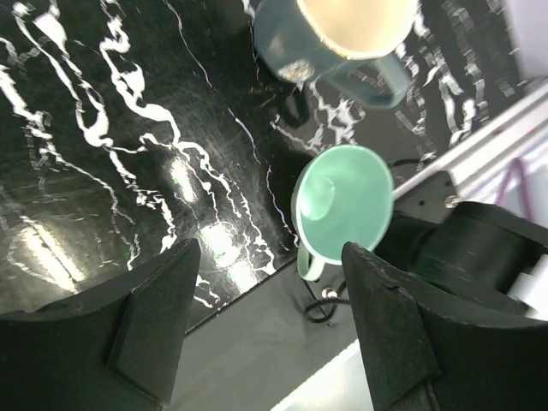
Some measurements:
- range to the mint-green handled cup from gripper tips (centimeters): 18.2
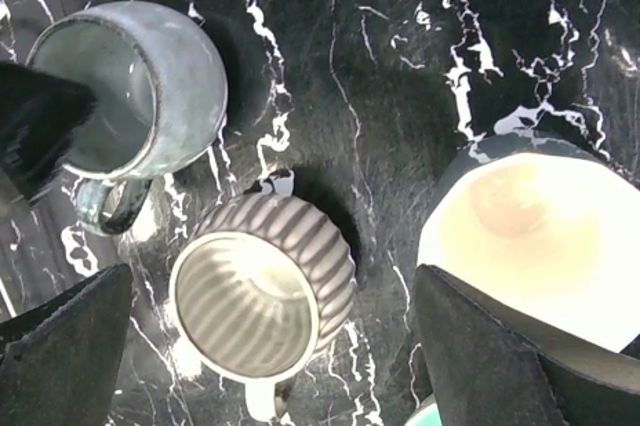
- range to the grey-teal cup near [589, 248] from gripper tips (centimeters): 11.9
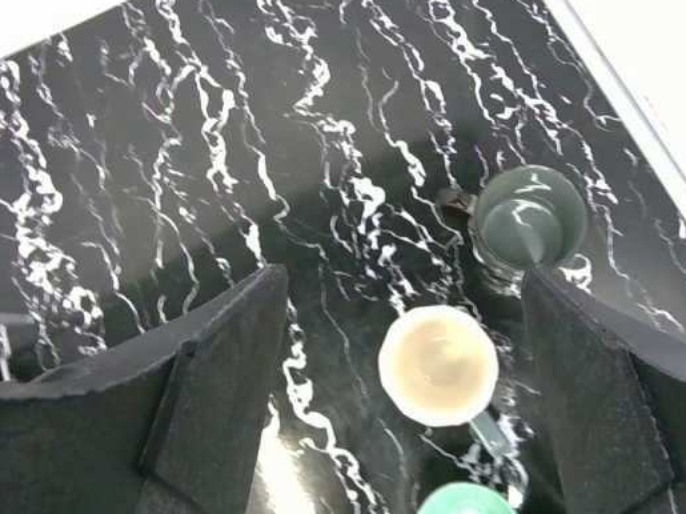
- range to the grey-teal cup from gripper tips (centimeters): 37.0
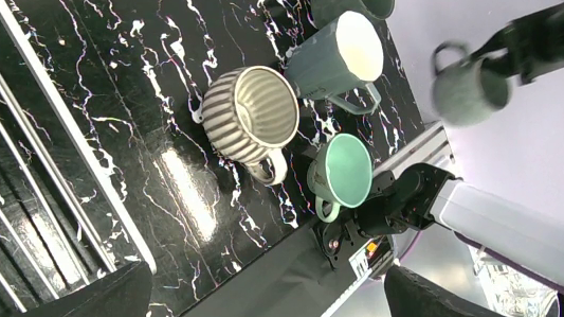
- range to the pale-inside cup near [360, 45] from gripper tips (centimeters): 41.7
